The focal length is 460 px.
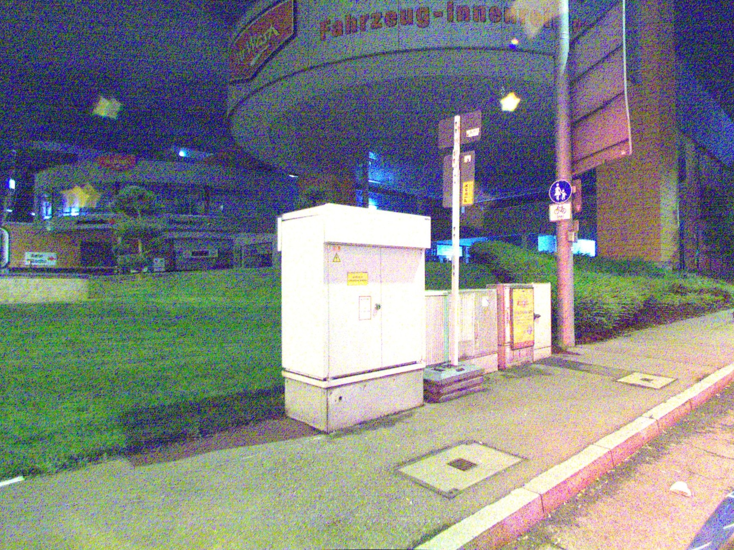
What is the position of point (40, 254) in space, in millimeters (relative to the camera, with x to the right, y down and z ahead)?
(-38503, -2406, 54622)

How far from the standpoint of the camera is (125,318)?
6.32 metres

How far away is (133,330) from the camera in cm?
598

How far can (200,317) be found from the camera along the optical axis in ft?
23.4

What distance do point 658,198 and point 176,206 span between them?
5430 cm

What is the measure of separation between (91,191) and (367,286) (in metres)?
60.5

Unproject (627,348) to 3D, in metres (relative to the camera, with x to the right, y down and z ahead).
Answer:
(4.60, 1.25, 7.95)

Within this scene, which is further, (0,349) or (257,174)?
(257,174)

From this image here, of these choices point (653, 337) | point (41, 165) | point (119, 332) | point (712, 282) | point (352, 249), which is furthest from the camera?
point (41, 165)

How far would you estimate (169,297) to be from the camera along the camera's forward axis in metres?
8.46

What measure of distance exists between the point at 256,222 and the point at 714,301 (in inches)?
1727

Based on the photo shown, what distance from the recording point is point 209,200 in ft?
197

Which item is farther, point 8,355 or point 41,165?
point 41,165

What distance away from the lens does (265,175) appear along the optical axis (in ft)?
174

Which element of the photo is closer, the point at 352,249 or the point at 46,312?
the point at 352,249

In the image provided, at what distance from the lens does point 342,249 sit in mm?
4019

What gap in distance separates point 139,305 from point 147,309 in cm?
23

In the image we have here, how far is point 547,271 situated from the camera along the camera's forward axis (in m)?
11.3

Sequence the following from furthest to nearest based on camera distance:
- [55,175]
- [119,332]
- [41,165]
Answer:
[41,165]
[55,175]
[119,332]

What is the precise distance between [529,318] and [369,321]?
11.9 ft

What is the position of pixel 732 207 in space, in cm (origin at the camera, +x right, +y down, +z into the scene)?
(2336, -415, 2853)

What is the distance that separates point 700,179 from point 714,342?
32.2 meters

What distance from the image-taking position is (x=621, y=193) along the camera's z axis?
2495 cm
